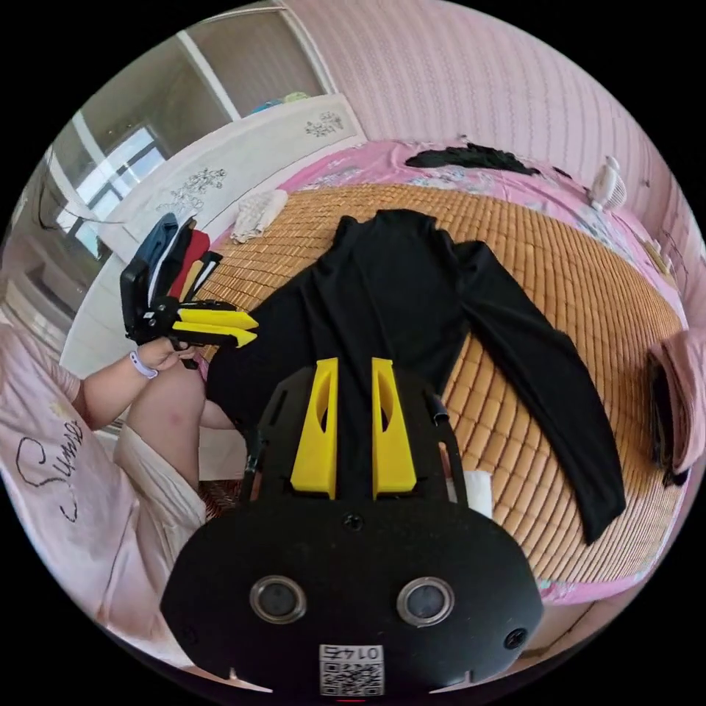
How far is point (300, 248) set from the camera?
0.58 metres

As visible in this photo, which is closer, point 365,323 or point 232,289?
point 365,323

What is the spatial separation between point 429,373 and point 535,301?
28.8 cm

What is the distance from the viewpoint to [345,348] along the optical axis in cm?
35.8

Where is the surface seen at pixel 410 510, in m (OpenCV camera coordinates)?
(0.015, 0.041, 0.046)

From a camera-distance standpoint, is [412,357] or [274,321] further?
[274,321]

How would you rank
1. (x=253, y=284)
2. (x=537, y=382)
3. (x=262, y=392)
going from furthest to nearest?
(x=253, y=284), (x=262, y=392), (x=537, y=382)

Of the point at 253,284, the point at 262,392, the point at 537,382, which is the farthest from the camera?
the point at 253,284

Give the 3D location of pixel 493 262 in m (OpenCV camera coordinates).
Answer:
(0.303, -0.211, 0.358)

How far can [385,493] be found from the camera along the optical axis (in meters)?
0.06

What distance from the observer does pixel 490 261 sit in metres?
0.36

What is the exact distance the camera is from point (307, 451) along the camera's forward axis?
0.07 metres

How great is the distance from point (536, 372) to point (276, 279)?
63.2cm

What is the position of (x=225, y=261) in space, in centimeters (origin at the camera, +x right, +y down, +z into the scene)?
(-55.3, -42.3, 72.7)

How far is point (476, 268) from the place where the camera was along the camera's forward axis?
13.68 inches

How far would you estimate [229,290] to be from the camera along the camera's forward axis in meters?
0.60

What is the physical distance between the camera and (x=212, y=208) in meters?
0.79

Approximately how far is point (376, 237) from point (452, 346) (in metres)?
0.35

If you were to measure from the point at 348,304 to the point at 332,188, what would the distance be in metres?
0.81

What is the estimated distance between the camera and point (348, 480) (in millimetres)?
272

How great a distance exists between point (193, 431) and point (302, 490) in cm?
54.4

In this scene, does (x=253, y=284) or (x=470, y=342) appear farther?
(x=253, y=284)

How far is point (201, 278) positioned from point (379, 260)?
0.76m
